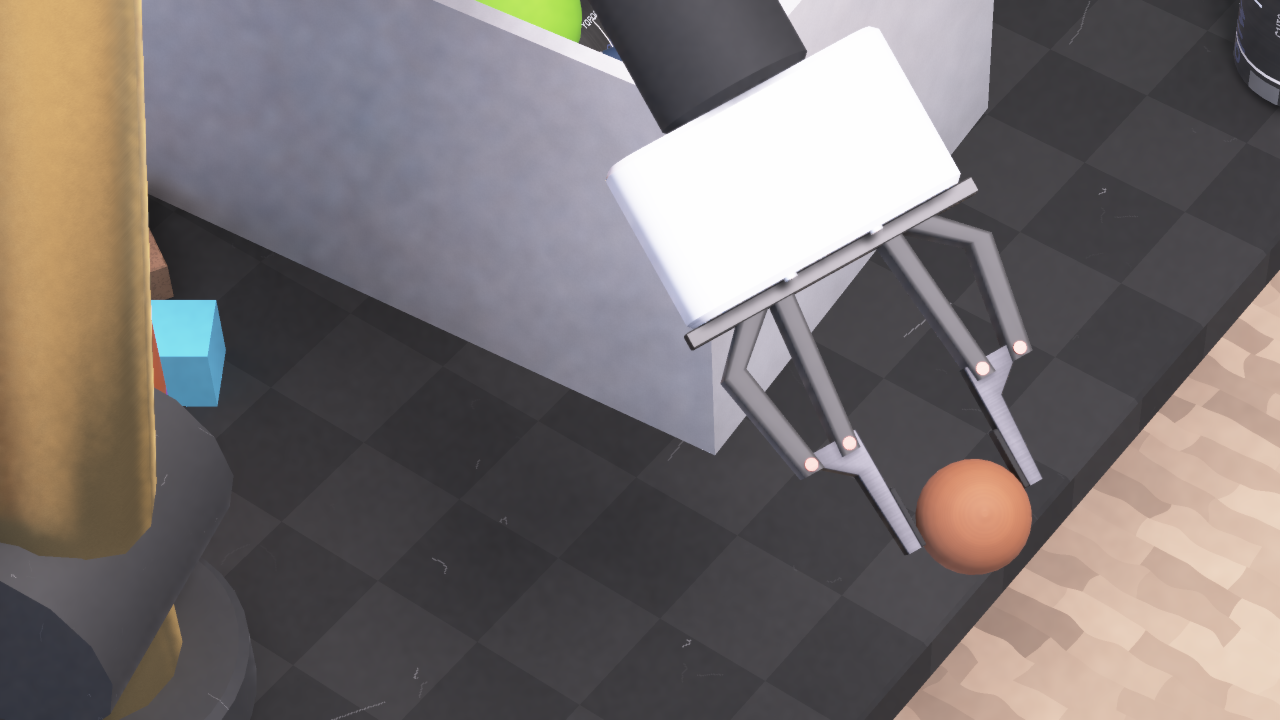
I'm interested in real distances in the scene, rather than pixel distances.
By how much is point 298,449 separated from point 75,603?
25.0cm

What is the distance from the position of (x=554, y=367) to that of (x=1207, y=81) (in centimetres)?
37.4

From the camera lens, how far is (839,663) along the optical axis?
58.95 inches

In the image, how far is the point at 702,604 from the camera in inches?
59.89

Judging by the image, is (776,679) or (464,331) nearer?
(776,679)

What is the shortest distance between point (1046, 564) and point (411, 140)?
3.802 feet

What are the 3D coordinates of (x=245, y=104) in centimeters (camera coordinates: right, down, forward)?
(-18.3, -11.8, 159.6)

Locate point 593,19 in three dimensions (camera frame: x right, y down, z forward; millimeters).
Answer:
(-22, -163, 1649)

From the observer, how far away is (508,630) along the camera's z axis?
4.972 ft

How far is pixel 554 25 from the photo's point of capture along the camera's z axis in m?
1.559

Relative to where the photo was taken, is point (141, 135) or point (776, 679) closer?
point (141, 135)

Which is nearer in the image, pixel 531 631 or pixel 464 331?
pixel 531 631

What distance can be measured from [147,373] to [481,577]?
10.43 inches

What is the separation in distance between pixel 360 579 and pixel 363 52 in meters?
0.234

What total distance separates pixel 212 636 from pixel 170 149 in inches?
11.41

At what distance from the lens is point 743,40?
116.4cm

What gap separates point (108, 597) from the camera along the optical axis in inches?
53.72

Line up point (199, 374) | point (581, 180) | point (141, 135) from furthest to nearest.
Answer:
point (199, 374), point (581, 180), point (141, 135)

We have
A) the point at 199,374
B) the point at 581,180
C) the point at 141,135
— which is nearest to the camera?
the point at 141,135

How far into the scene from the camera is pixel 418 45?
1.489 m

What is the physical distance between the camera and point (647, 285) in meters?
1.515

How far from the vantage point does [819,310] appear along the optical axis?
162.1cm

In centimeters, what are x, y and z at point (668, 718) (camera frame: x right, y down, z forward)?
(1.2, 15.4, 148.2)
